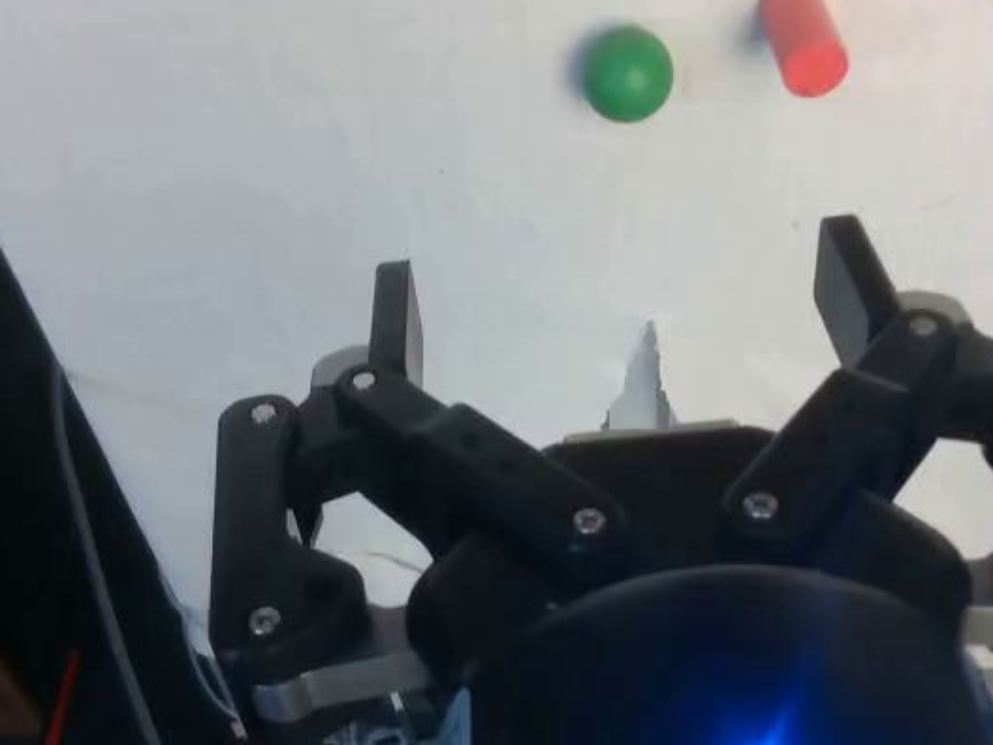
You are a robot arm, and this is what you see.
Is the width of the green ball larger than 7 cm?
No
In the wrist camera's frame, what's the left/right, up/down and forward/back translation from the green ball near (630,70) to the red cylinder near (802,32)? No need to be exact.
Right by 7 cm; up by 1 cm; back by 3 cm
